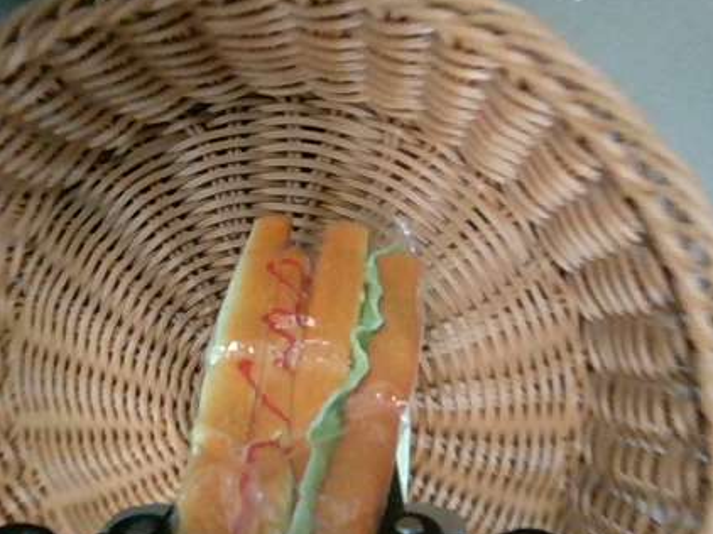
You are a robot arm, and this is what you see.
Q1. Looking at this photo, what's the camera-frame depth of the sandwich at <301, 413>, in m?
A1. 0.137 metres

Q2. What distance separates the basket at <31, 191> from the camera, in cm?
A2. 23.1 centimetres

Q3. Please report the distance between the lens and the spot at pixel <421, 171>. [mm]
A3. 222 millimetres

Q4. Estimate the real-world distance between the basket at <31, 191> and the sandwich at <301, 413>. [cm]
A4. 15.2 centimetres

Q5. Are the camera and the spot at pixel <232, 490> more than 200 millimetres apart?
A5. No

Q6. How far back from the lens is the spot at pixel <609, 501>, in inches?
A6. 8.6 inches

